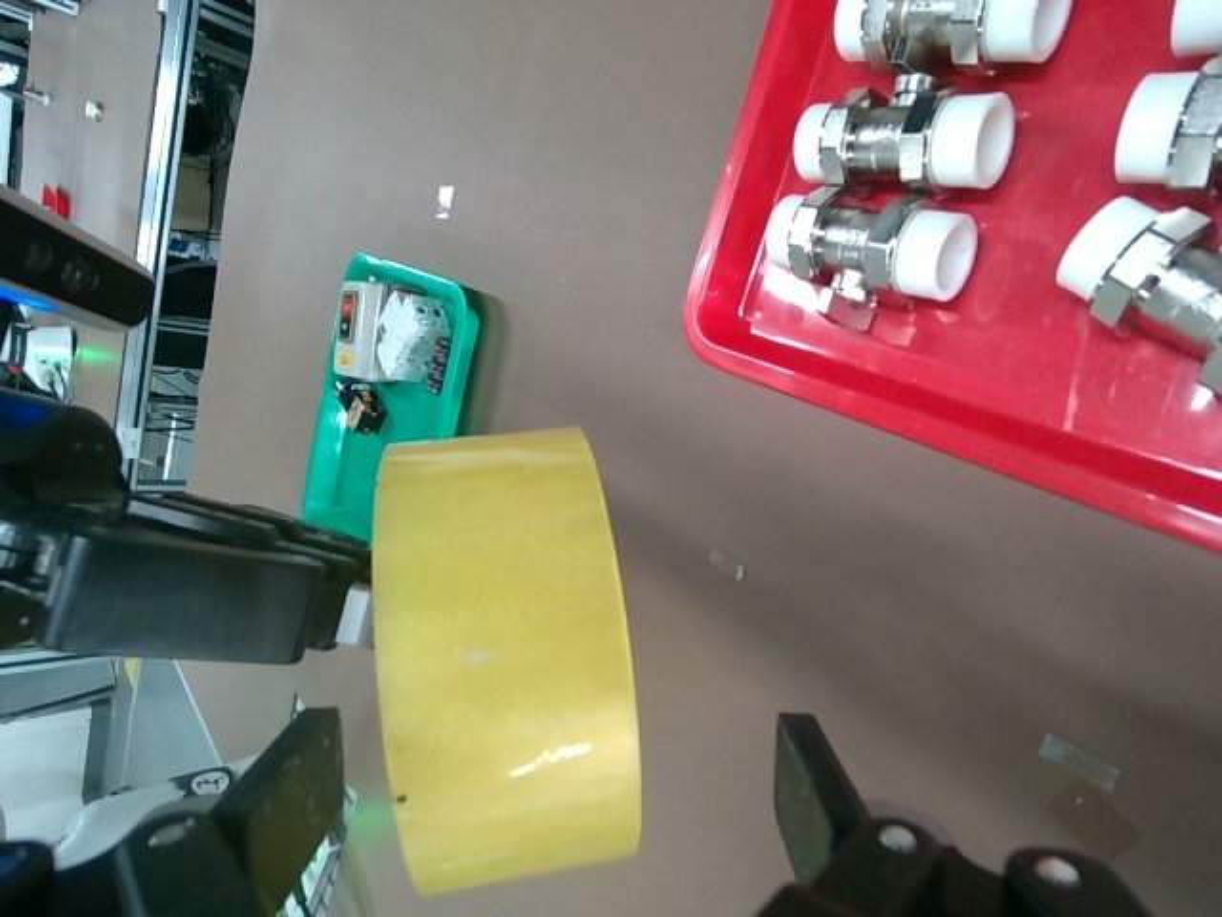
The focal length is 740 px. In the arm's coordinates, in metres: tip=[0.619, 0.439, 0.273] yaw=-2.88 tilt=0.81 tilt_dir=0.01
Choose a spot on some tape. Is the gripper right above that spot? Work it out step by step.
Tape: at (506, 652)
Going straight down, the gripper lands at: (603, 720)
Offset right in the picture ≈ -0.015 m
Offset up in the picture ≈ 0.017 m
Picture right, in the arm's axes = (cos(yaw), sin(yaw)) = (cos(-2.88), sin(-2.88)) = (-0.966, -0.259)
Picture up, in the arm's axes = (-sin(yaw), cos(yaw)) = (0.259, -0.966)
Move = offset right · picture right + offset up · picture up = -0.015 · (-0.966, -0.259) + 0.017 · (0.259, -0.966) = (0.019, -0.013) m
New position = tip + move = (0.619, 0.439) + (0.019, -0.013) = (0.638, 0.426) m
Length of the move = √(0.019² + (-0.013)²) = 0.023 m
Lined up (within 0.02 m)? 0.023 ≥ 0.02, so no
